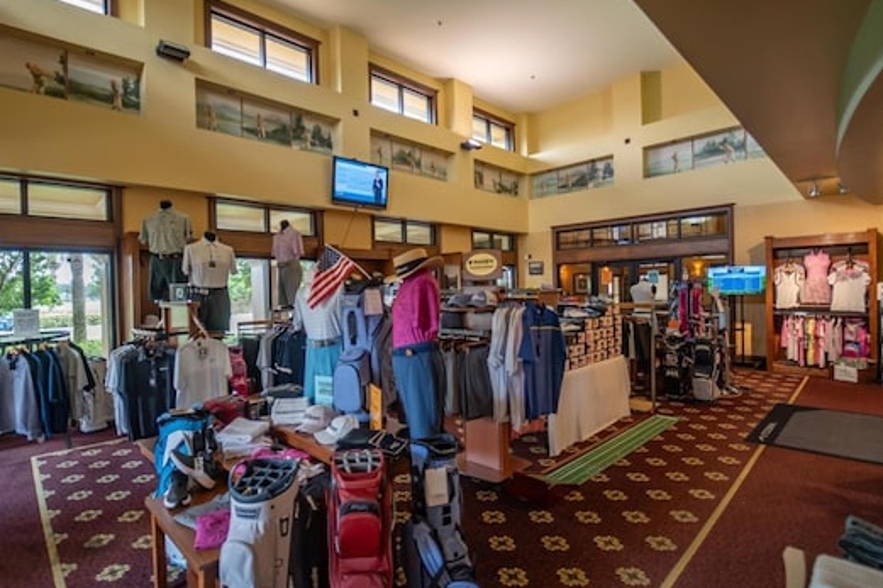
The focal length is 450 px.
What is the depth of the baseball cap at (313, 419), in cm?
255.5
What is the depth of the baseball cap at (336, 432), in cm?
236.9
